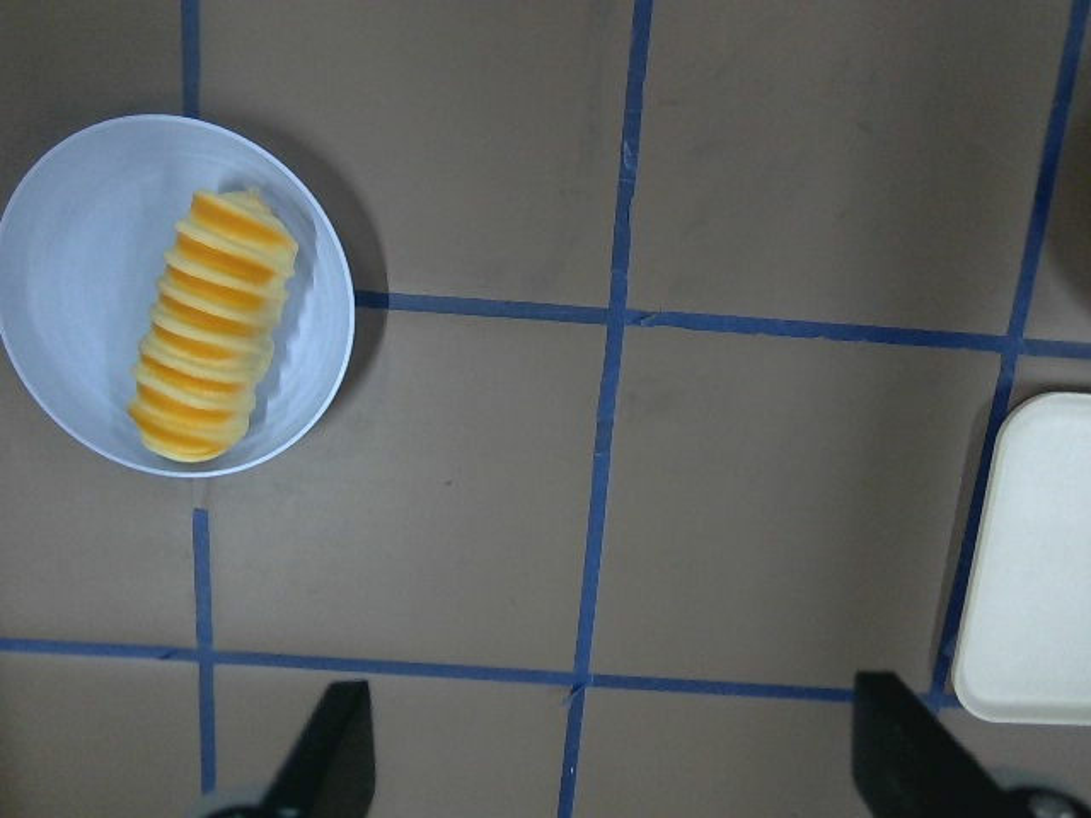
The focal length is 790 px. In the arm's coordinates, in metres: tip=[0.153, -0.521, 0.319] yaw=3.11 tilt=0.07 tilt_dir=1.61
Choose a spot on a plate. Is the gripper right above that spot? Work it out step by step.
Plate: at (92, 213)
Where the gripper would land: (566, 406)
Error right in the image ≈ -0.267 m
Error up in the image ≈ 0.121 m
Image right, in the arm's axes = (cos(yaw), sin(yaw)) = (cos(3.11), sin(3.11)) = (-1.000, 0.032)
Image up, in the arm's axes = (-sin(yaw), cos(yaw)) = (-0.032, -1.000)
Move = error right × image right + error up × image up = -0.267 × (-1.000, 0.032) + 0.121 × (-0.032, -1.000) = (0.263, -0.130) m
New position = tip + move = (0.153, -0.521) + (0.263, -0.130) = (0.416, -0.651) m
Distance to move = √(0.263² + (-0.130)²) = 0.293 m
Lined up (within 0.02 m)? 0.293 ≥ 0.02, so no
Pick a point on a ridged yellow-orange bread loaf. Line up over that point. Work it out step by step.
Ridged yellow-orange bread loaf: at (207, 348)
Where the gripper would land: (566, 406)
Error right in the image ≈ -0.194 m
Error up in the image ≈ 0.046 m
Image right, in the arm's axes = (cos(yaw), sin(yaw)) = (cos(3.11), sin(3.11)) = (-1.000, 0.032)
Image up, in the arm's axes = (-sin(yaw), cos(yaw)) = (-0.032, -1.000)
Move = error right × image right + error up × image up = -0.194 × (-1.000, 0.032) + 0.046 × (-0.032, -1.000) = (0.193, -0.052) m
New position = tip + move = (0.153, -0.521) + (0.193, -0.052) = (0.346, -0.573) m
Distance to move = √(0.193² + (-0.052)²) = 0.200 m
Already lined up (within 0.02 m)? 0.200 ≥ 0.02, so no
